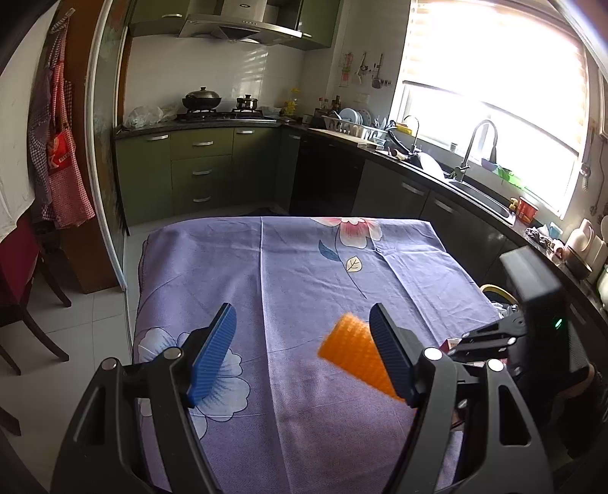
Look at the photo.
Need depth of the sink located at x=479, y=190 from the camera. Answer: About 1.06 m.
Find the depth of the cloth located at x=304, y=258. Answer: About 0.41 m.
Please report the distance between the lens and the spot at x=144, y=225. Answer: About 1.48 m.
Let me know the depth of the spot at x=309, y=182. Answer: About 1.57 m.
